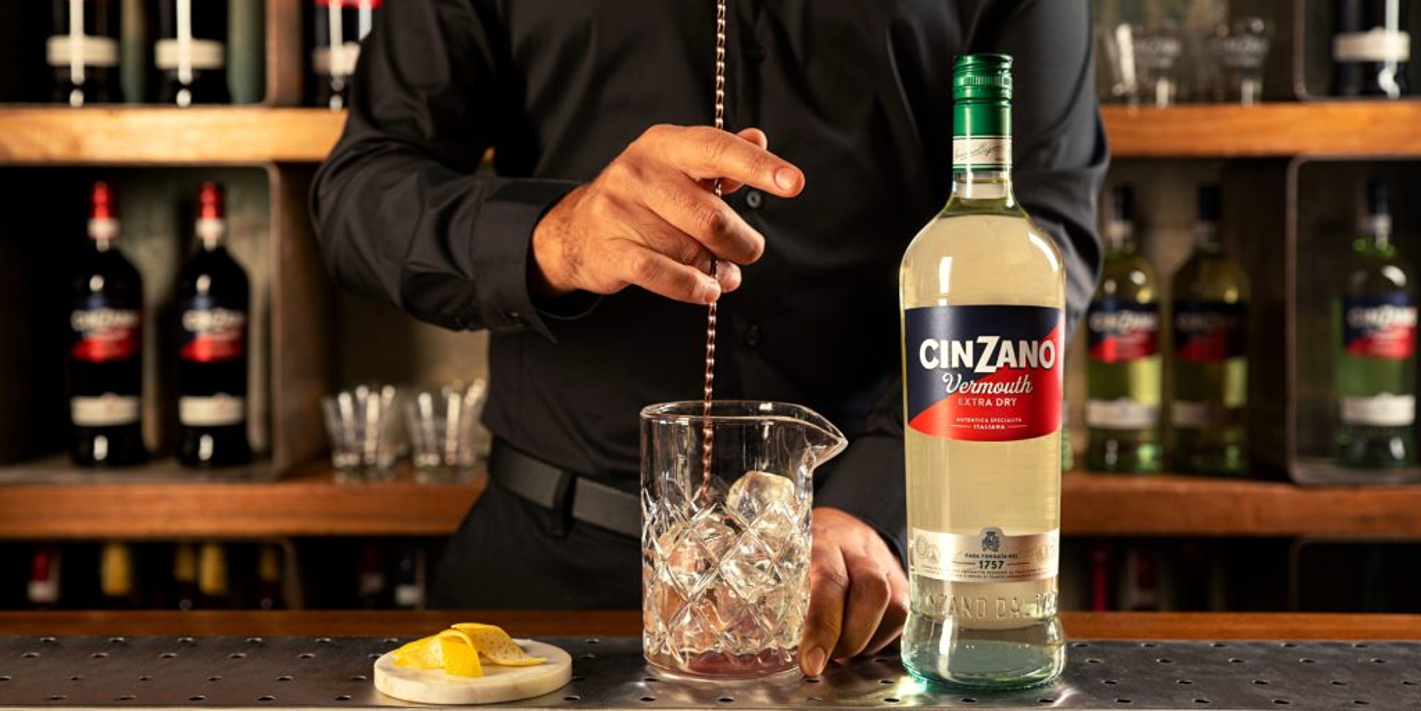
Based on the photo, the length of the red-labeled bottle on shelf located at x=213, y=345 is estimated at 0.29 metres.
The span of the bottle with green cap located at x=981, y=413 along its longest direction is 0.35 metres.
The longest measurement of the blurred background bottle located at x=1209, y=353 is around 0.29 metres.
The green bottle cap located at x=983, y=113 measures 0.03 metres across.
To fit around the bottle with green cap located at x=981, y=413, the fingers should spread 0.08 metres.
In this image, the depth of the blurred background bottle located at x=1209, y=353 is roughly 2.33 metres.
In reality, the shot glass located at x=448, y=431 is 0.09 metres wide.
